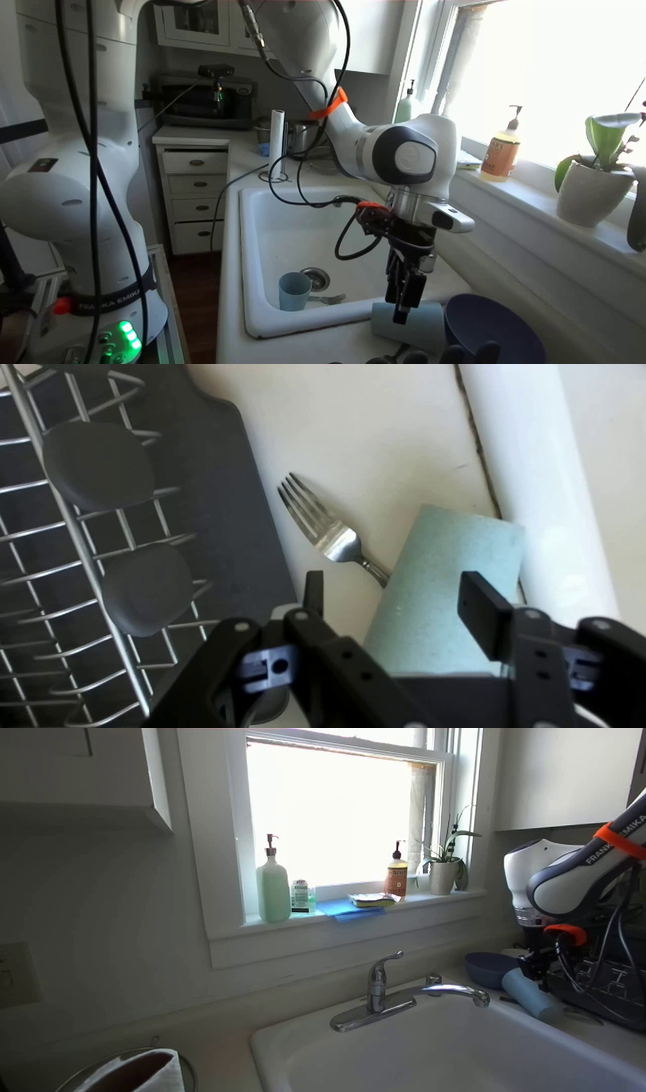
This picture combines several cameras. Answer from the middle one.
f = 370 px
Query: Guess how far pixel x=342, y=449 is from the lens. (Unit: cm) No need to be exact.
Result: around 24 cm
Query: Tell me: the fork @ x=338, y=541 or the pale blue cup @ x=445, y=585, which is nearer the camera?
Result: the pale blue cup
Query: Based on this photo, what's the distance between the counter @ x=353, y=429 and the pale blue cup @ x=445, y=585 (cm)? No need to be exact.
Result: around 12 cm
Query: Camera distance of the counter @ x=353, y=429 (cm)? No need to be exact.
Result: around 24 cm
Query: If you stretched a string from the fork @ x=338, y=541 straight to pixel x=471, y=482, how long would it be (cm)? No need to be exact.
Result: around 9 cm
Query: Quick check: how far is pixel x=342, y=449 from pixel x=614, y=574 (cm)? No need to be exact.
Result: around 18 cm
